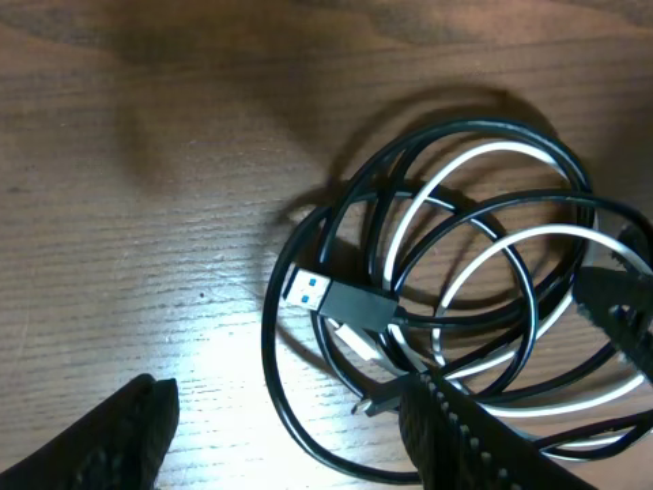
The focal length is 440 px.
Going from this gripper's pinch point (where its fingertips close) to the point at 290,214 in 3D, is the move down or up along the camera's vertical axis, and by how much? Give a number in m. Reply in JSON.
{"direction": "up", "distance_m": 0.045}

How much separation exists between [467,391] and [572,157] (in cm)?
10.0

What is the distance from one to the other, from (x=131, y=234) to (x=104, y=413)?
0.273ft

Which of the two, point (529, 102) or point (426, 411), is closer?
point (426, 411)

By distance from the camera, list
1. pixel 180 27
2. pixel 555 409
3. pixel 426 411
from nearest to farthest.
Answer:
pixel 426 411 → pixel 180 27 → pixel 555 409

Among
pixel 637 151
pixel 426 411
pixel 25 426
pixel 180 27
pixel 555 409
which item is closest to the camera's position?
pixel 426 411

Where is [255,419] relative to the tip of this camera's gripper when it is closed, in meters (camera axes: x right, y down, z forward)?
(-0.020, 0.036, 0.079)

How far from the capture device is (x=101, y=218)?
139 millimetres

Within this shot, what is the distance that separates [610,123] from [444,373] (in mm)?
115

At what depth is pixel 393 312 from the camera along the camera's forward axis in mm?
156

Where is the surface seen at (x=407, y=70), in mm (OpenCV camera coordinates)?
(27, -59, 151)

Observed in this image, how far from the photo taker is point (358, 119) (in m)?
0.151

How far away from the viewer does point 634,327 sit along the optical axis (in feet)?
0.491

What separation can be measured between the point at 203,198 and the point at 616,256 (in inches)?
5.93

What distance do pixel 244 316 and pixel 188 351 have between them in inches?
0.96

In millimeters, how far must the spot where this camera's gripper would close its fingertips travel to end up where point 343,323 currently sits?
61

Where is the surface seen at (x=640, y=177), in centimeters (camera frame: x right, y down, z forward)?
(12.5, -2.7, 18.5)

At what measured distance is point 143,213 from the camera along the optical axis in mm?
142

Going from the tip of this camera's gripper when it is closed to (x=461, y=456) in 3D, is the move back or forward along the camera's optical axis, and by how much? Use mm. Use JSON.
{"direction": "back", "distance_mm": 17}

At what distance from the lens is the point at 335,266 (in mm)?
164

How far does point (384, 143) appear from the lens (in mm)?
156

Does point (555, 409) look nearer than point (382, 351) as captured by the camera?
No

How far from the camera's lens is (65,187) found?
134mm

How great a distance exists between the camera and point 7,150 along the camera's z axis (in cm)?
12.7

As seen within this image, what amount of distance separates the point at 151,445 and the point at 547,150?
15.5 centimetres

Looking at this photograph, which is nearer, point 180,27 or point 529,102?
point 180,27

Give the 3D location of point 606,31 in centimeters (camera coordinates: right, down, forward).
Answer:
(9.9, -7.6, 16.5)
